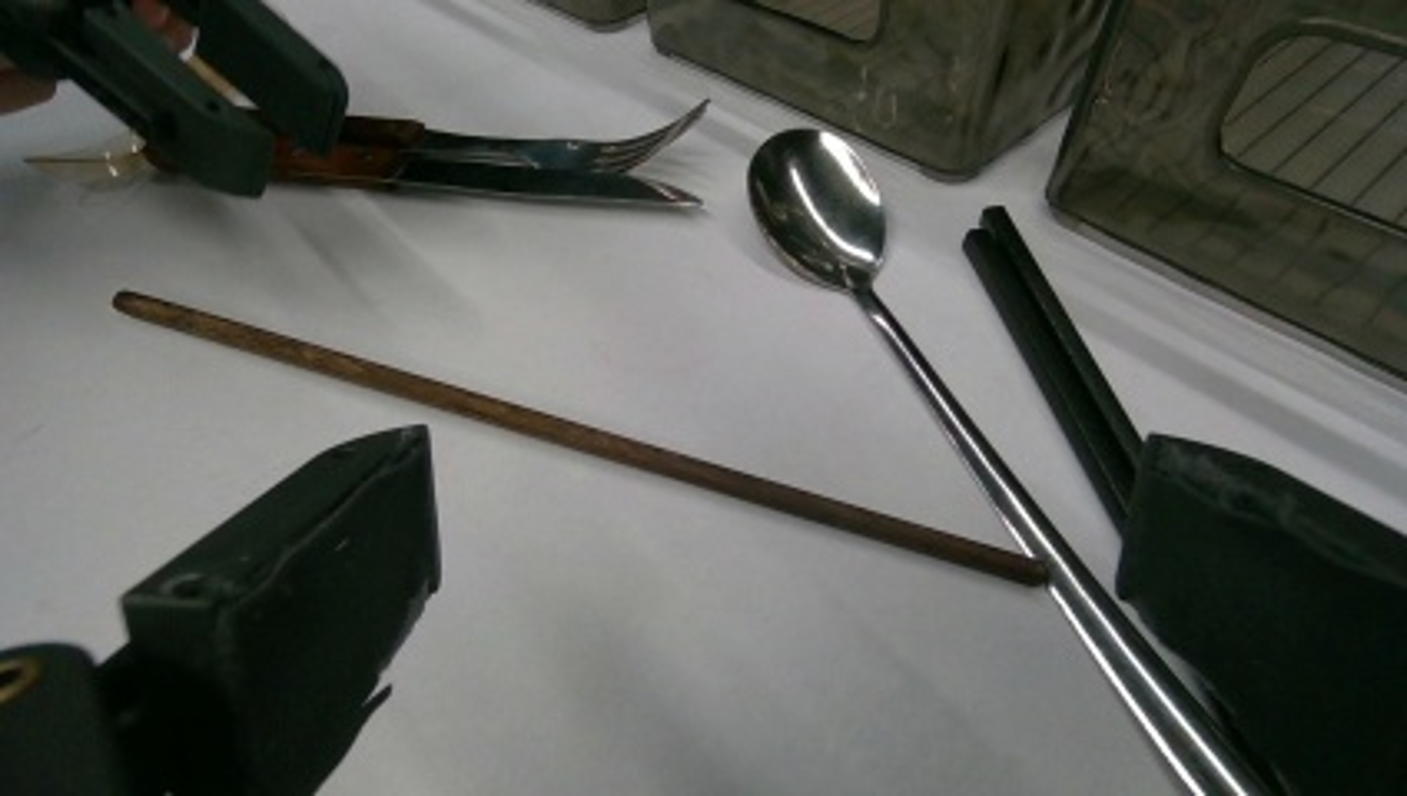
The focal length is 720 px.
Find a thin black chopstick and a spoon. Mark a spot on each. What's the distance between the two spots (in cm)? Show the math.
Thin black chopstick: at (1083, 399), depth ≈ 15.7 cm
Spoon: at (814, 190), depth ≈ 19.5 cm
Difference across the image ≈ 7.7 cm
Depth difference = 19.5 − 15.7 = 3.8 cm
Straight-line distance = √(difference across the image² + depth difference²) = √(7.7² + 3.8²) = 8.6 cm
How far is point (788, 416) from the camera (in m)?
0.165
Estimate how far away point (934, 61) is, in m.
0.197
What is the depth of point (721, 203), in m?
0.219
